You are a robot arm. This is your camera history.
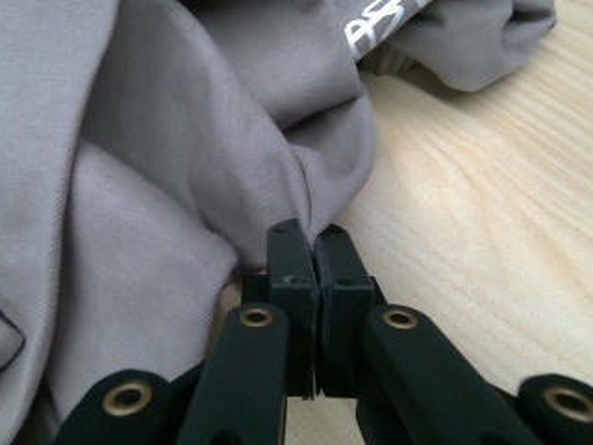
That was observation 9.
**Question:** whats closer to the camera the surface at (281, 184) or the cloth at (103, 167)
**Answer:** cloth at (103, 167)

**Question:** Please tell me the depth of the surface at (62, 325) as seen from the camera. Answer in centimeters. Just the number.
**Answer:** 8.9

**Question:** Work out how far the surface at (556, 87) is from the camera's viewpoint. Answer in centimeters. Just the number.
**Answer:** 16.9

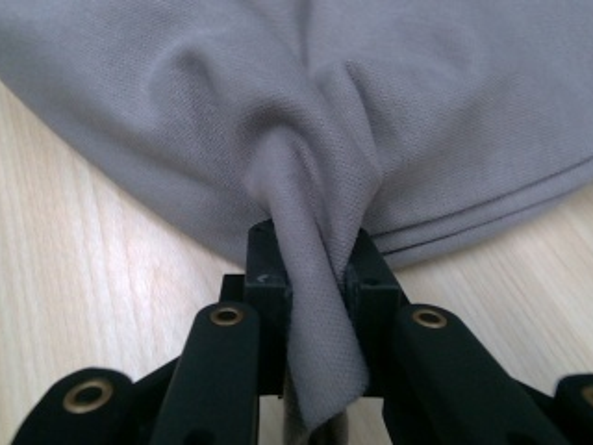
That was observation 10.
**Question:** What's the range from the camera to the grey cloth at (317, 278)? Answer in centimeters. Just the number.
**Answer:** 8.1

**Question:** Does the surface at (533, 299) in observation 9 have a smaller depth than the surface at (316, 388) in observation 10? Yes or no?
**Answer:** no

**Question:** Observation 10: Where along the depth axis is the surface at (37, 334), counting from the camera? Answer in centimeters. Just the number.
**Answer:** 10.5

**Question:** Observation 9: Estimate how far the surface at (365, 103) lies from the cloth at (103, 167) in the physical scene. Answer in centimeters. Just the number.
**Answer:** 7.8

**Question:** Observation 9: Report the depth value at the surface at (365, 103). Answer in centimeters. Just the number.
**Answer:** 12.3

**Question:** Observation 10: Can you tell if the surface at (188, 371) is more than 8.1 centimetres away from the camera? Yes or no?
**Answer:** no

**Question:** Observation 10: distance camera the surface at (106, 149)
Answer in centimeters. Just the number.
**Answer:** 10.7

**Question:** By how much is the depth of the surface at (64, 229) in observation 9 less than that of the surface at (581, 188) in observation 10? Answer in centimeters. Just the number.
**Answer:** 2.2

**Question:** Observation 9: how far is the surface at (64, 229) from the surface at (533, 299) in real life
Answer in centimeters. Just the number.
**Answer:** 13.3

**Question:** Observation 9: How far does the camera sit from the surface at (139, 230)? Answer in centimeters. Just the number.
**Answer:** 8.5

